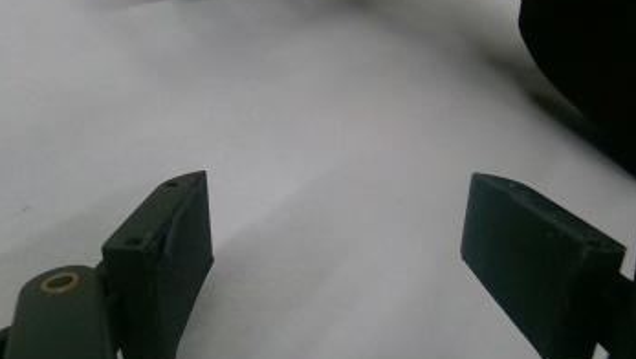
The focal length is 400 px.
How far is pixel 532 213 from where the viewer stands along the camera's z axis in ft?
0.227

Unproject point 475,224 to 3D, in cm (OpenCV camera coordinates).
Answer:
(3.3, 1.0, 8.6)

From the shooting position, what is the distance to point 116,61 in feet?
0.493

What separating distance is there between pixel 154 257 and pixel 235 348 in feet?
0.188

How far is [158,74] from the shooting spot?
155 millimetres

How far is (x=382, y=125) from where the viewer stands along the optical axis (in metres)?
0.193

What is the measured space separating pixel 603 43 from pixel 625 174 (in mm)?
85

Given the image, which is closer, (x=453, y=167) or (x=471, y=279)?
(x=471, y=279)

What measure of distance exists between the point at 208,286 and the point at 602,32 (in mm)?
254

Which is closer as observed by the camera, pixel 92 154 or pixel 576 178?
pixel 92 154

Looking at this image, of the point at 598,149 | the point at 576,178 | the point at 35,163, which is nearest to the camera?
the point at 35,163

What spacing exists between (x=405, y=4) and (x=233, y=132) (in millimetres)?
180

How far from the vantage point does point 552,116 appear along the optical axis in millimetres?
267

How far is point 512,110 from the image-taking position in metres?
0.250

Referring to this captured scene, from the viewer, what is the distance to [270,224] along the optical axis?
138mm

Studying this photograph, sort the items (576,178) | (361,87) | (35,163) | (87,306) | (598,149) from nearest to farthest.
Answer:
(87,306)
(35,163)
(361,87)
(576,178)
(598,149)

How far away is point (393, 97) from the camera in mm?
208

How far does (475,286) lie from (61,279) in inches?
5.69

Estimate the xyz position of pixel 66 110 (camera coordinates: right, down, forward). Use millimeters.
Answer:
(-85, -23, 131)

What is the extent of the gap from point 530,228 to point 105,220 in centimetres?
11.0

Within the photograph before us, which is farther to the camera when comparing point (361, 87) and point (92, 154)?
point (361, 87)

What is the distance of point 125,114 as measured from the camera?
0.139 meters

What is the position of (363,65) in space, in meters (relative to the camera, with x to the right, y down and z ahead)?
(0.024, -0.060, 0.214)
